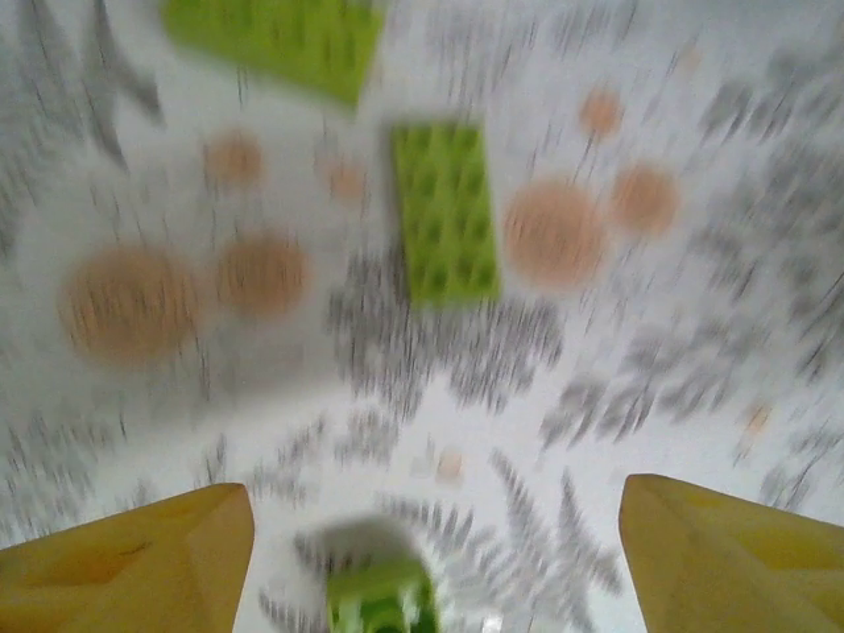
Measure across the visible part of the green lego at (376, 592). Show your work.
Actual size ~ 3.3 cm
Edge pixels: (326, 592), (434, 592)
Size in pixels = 434 - 326 = 108 px
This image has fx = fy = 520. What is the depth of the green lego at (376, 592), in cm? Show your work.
Depth = focal length * actual size / size in pixels = 520 * 3.3 / 108 = 15.9 cm
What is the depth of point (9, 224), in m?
0.157
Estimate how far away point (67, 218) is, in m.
0.160
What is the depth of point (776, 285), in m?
0.211
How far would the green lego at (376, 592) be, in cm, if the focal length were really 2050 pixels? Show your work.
Depth = focal length * actual size / size in pixels = 2050 * 3.3 / 108 = 62.6 cm
